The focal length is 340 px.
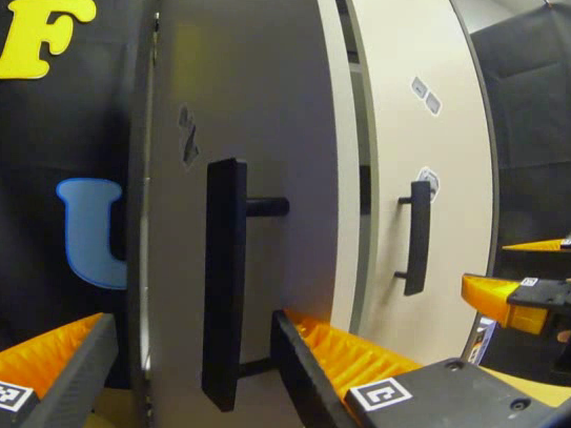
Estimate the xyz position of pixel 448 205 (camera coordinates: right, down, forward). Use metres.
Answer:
(0.231, -0.003, 0.436)

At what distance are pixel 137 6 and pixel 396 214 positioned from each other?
3.244 ft

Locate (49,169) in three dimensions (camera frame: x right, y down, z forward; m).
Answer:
(-0.596, -0.111, 0.699)

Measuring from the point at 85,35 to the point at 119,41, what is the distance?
10.7cm

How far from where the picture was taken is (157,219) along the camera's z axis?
1.018 ft

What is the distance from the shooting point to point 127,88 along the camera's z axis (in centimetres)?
78.6

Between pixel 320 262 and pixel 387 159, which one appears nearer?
pixel 320 262

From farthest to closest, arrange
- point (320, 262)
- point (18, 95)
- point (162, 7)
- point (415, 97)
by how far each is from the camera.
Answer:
point (18, 95)
point (415, 97)
point (162, 7)
point (320, 262)

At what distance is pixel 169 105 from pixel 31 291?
0.774m

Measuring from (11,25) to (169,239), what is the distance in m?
0.958

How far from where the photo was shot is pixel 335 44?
140mm

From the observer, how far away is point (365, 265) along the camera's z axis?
389 millimetres

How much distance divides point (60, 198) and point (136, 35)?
1.931 feet

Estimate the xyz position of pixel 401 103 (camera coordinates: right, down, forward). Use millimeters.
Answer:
(159, -152, 402)

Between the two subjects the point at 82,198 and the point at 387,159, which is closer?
the point at 387,159

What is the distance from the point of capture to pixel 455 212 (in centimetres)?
44.3

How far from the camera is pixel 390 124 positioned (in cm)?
39.4

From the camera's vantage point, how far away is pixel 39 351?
0.300ft

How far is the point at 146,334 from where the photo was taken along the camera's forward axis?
34.7cm

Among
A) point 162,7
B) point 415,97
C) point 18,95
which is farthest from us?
point 18,95

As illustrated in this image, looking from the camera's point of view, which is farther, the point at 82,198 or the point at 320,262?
the point at 82,198

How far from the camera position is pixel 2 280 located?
642 mm

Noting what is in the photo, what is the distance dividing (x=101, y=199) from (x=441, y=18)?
908mm
